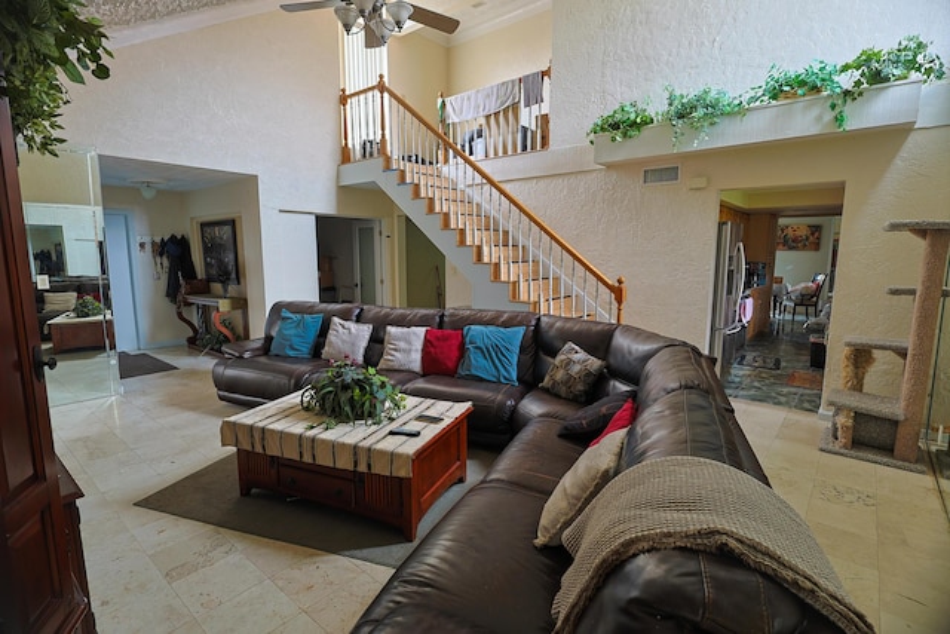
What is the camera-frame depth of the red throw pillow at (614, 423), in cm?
211.2
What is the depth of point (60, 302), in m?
4.379
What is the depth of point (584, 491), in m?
1.473
